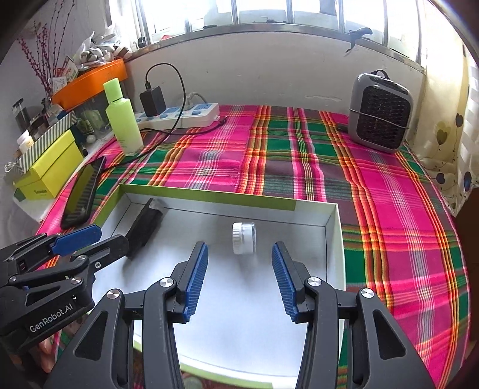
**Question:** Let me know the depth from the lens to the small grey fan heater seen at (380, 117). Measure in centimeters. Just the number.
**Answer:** 20.9

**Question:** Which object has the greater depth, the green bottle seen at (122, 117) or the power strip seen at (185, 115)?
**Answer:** power strip

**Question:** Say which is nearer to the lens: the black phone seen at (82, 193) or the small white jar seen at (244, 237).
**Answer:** small white jar

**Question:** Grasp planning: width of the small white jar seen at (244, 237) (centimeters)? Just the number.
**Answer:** 1.9

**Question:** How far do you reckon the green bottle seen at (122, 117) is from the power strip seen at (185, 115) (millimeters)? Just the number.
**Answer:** 130

